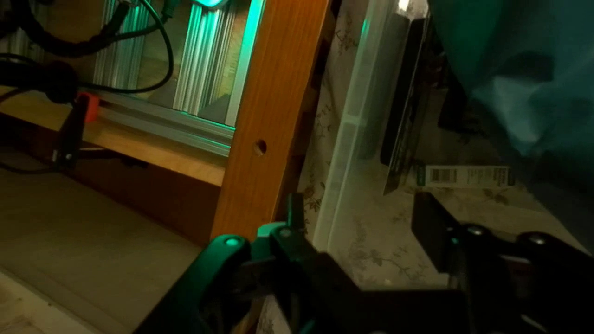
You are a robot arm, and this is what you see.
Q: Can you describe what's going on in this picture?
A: It's a dim, tilted view past dark gripper parts at the bottom edge. On the left, black cables hang by metal rails and a wooden frame, while on the right there's a clear plastic container with a few items in it and some bluish-green material hanging over it. A greenish light tints parts of the scene.
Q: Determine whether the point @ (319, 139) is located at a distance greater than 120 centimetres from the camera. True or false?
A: false
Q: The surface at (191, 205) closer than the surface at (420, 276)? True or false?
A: false
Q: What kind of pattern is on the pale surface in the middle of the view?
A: A faded floral pattern.
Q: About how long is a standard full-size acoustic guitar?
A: A full-size acoustic guitar is about one metre long.
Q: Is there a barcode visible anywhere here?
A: Yes, on a white label.
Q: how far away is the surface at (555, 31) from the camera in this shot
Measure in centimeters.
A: roughly 9.6 centimetres
